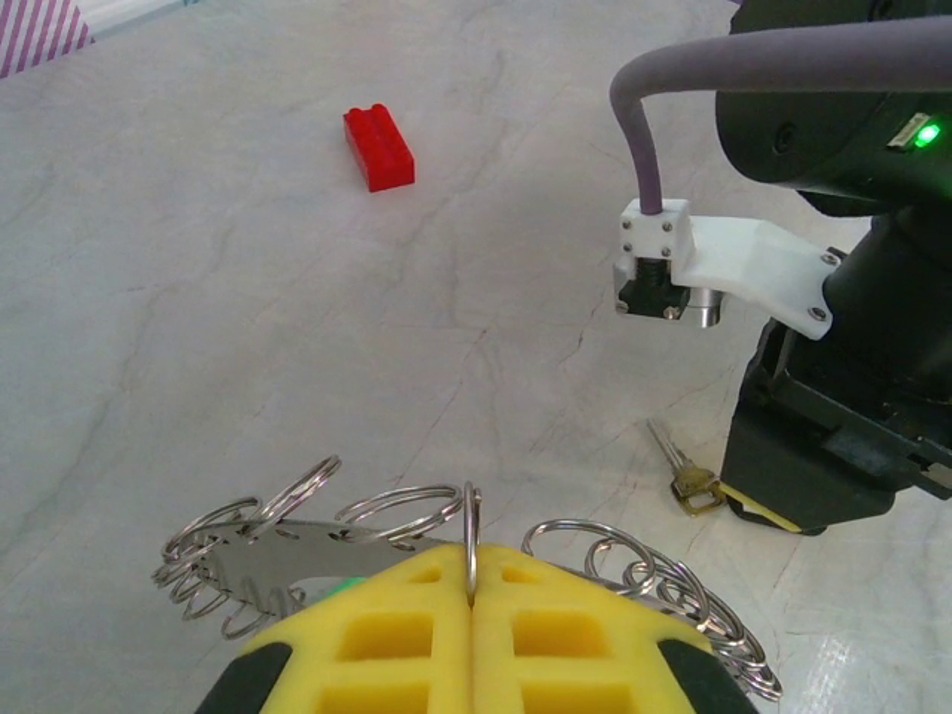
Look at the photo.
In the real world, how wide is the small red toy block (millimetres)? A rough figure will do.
34 mm

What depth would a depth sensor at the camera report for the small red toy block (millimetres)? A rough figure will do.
382 mm

